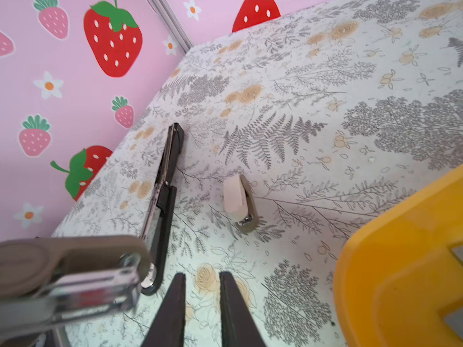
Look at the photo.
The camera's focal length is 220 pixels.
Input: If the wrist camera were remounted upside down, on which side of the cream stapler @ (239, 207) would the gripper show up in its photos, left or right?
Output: Right
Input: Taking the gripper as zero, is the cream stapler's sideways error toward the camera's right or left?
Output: Right
